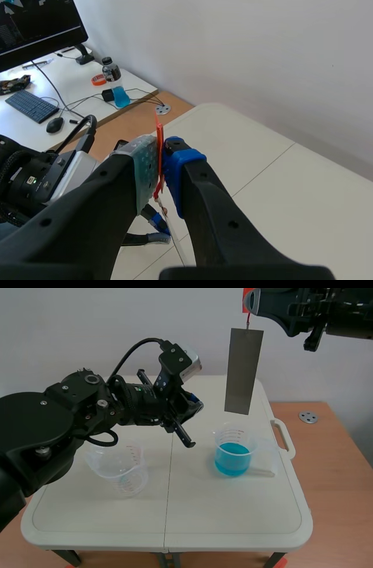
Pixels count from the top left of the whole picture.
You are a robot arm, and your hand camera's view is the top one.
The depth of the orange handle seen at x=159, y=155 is 13 cm.
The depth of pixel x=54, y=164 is 21 cm.
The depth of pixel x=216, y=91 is 90 cm.
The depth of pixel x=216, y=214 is 7 cm.
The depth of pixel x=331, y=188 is 45 cm.
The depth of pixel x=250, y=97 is 78 cm.
